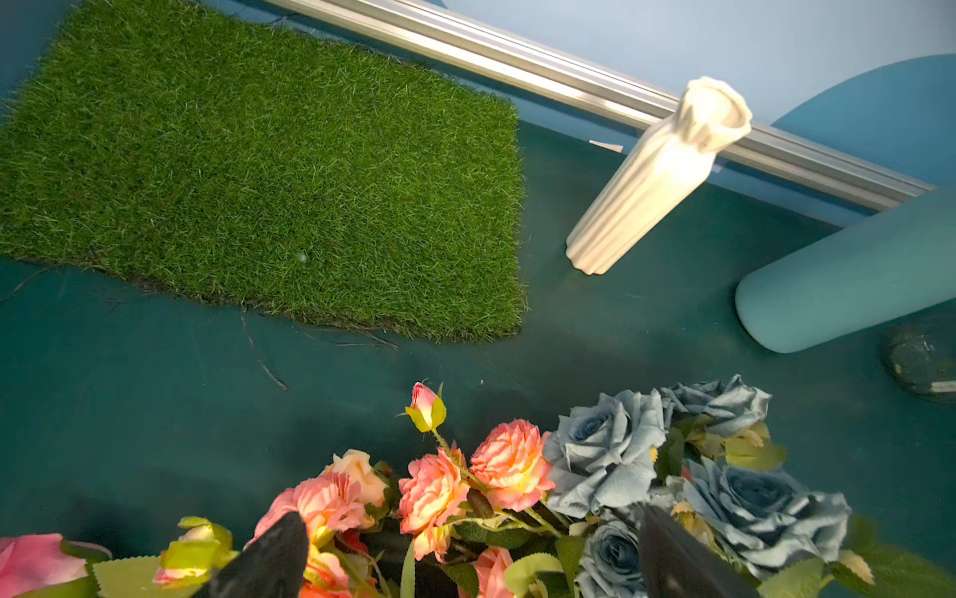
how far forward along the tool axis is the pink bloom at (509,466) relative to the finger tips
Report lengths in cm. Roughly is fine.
~11 centimeters
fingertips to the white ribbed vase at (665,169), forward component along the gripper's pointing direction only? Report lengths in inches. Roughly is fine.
~8 inches
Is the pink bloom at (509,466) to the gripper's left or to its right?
right
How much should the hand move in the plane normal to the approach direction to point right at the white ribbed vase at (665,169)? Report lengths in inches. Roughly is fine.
right: 6 inches; up: 3 inches
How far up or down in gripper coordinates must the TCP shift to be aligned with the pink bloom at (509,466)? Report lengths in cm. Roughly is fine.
down: 11 centimeters
